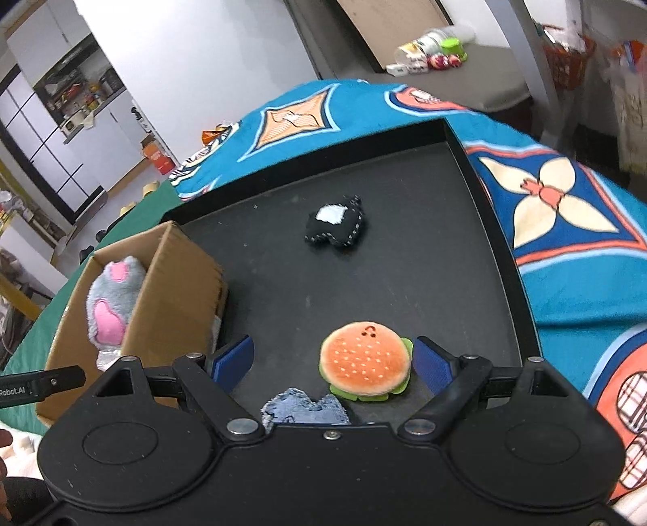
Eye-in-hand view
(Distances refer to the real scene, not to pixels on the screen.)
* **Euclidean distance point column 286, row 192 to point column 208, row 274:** 15.3 cm
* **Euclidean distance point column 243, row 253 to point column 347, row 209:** 12.7 cm
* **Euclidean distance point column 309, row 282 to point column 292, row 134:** 30.8 cm
